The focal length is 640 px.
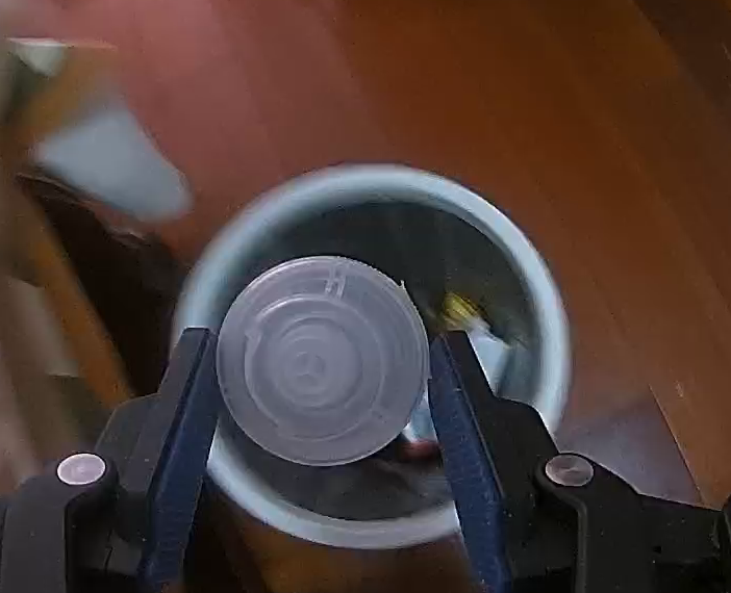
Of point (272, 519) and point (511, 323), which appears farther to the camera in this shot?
point (511, 323)

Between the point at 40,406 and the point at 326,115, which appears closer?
the point at 40,406

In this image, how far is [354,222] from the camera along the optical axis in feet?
1.501

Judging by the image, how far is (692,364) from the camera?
60.2 centimetres

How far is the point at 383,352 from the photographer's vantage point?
0.127 m

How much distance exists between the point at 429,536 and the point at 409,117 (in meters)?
0.491

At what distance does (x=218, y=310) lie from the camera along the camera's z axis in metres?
0.425

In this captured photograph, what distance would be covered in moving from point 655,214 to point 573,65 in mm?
201

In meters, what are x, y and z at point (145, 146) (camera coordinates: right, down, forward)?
(-0.232, -0.155, 0.639)

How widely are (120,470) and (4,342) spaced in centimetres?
30.9

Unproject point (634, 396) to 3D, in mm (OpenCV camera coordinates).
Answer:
(271, 109, 609)

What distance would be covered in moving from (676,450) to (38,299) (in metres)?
0.590

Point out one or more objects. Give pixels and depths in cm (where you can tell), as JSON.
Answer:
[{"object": "white waste bin", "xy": [537, 300], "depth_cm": 38.4}, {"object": "clear plastic cup", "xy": [324, 362]}]

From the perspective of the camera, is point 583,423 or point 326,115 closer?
point 583,423

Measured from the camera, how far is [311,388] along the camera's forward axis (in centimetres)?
12.7

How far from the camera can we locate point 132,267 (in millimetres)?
669

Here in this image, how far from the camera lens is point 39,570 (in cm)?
6.1

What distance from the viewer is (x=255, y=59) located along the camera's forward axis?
0.766 meters
